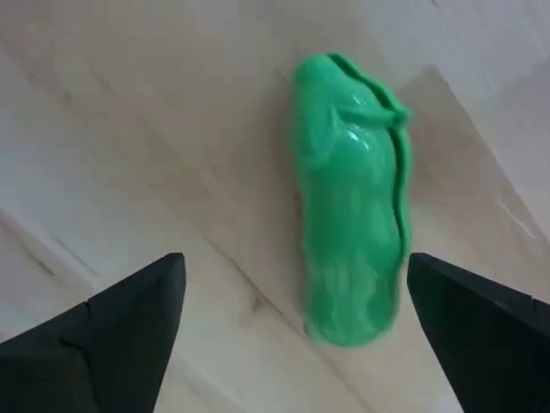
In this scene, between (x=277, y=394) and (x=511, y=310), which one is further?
(x=277, y=394)

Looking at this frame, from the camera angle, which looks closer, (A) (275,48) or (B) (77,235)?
(A) (275,48)

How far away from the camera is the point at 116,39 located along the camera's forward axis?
0.104 metres

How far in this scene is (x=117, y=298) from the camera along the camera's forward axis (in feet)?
0.244

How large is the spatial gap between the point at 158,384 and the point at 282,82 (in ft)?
0.282

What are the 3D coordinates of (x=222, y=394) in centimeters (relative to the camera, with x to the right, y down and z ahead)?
(-2.2, 8.0, 15.8)

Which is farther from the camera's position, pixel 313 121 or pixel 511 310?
pixel 313 121

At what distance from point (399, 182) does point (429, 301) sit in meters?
0.031

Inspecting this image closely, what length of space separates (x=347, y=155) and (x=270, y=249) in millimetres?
53

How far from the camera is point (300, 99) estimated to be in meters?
0.094

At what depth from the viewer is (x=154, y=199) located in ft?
0.401

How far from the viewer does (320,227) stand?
10.0cm

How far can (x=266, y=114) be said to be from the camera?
11.3cm

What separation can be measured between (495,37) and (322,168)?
65mm

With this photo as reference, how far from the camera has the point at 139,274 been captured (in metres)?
0.089

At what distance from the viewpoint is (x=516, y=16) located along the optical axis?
104mm

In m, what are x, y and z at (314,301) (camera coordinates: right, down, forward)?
(0.012, 0.028, 0.111)
